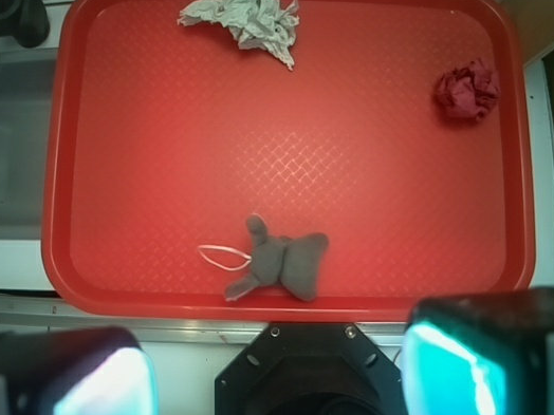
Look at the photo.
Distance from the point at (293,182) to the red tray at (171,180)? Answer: 4.1 inches
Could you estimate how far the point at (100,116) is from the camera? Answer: 12.3 inches
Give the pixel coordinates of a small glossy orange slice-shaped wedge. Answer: I can't find the small glossy orange slice-shaped wedge in this picture.
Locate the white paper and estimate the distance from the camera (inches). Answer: (248,16), 12.0 inches
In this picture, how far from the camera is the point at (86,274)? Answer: 11.6 inches
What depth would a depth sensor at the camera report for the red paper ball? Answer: 11.5 inches
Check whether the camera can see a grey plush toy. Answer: Yes
